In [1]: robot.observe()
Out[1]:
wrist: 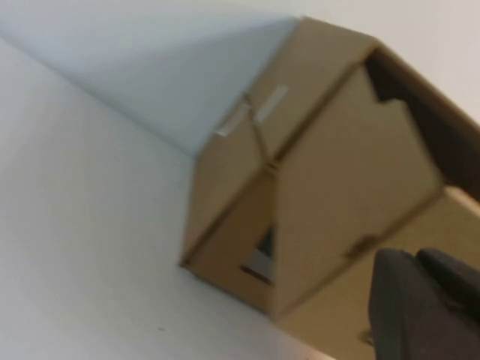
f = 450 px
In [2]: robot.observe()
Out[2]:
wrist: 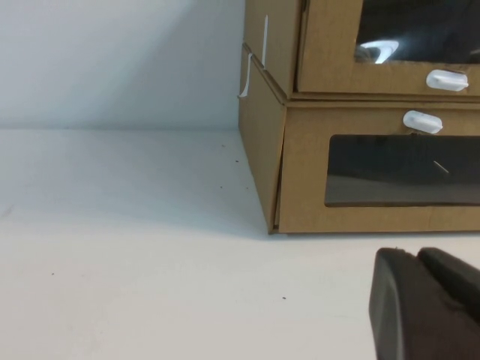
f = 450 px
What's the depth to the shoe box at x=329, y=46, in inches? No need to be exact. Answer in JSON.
{"result_in": 15}
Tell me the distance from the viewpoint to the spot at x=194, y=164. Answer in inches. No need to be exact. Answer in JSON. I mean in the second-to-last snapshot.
{"result_in": 29}
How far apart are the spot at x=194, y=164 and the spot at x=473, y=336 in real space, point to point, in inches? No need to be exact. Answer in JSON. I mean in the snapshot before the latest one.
{"result_in": 26}
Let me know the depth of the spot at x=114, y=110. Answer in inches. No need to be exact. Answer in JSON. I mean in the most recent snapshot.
{"result_in": 27}
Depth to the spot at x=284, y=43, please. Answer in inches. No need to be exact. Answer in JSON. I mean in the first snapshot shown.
{"result_in": 26}
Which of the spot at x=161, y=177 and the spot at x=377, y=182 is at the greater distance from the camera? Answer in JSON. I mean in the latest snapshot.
{"result": "spot at x=161, y=177"}
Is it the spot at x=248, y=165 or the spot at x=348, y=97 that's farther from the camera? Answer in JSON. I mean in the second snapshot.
{"result": "spot at x=248, y=165"}
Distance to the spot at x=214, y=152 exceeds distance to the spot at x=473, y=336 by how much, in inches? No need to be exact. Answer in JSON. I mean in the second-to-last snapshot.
{"result_in": 22}
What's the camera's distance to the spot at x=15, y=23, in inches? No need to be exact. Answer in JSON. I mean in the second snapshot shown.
{"result_in": 25}
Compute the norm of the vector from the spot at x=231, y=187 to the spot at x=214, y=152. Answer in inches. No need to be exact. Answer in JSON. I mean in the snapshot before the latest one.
{"result_in": 7}
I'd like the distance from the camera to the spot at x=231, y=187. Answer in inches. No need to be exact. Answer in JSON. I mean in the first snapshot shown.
{"result_in": 19}
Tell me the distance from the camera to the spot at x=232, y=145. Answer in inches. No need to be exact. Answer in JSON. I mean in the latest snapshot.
{"result_in": 27}
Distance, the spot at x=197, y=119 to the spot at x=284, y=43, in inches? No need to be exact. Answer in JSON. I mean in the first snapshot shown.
{"result_in": 7}
